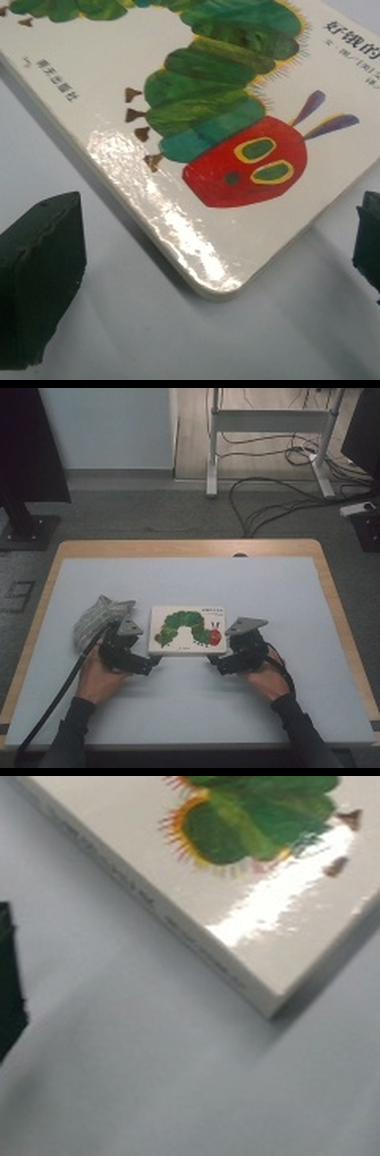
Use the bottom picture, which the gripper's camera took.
I want to know how far the book @ (229,779) is from the camera. I need it in cm. Roughly is fine. Number only.
Answer: 13
what is distance between point (153,1109) and the book @ (229,779)
I need it in cm. Roughly is fine. Number only.
Answer: 8
Which is farther from the spot the photo was taken from, point (153,1109) or point (31,793)?
Answer: point (31,793)
What distance separates point (31,793) from point (55,1111)? I need it in cm. Roughly is fine. Number only.
Answer: 8
